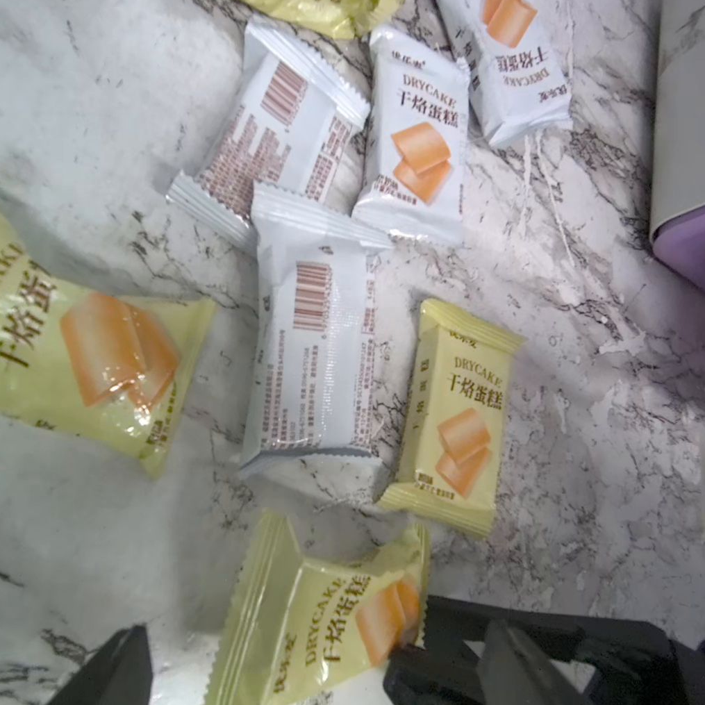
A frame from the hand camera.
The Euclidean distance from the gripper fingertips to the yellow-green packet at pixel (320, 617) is 3.2 cm.
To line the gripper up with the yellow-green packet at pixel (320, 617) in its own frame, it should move 0.3 cm right and 2.1 cm down.
